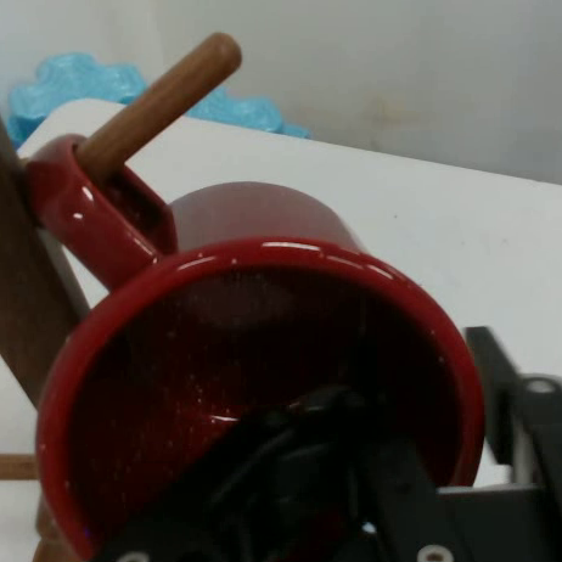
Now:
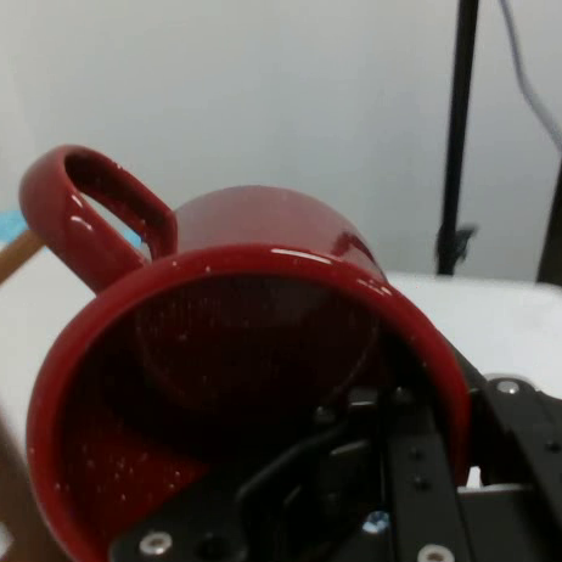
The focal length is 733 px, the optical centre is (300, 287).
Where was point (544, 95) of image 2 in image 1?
out of view
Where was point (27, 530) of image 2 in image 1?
hidden
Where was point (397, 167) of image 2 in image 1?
[559, 52]
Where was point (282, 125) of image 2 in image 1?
out of view
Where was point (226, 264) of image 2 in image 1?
moved
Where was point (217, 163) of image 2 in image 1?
[347, 31]
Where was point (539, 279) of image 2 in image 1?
out of view
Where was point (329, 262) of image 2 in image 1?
moved
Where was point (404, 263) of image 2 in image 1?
[544, 168]
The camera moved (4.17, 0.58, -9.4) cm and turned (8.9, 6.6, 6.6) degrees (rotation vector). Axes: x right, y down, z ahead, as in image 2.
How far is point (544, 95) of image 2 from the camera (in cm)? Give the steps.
Same point in image 1: out of view, so can't triangulate
Estimated depth ≈ 94.7 cm
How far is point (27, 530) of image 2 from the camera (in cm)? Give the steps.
Same point in image 1: hidden, so can't triangulate
Estimated depth ≈ 33.7 cm
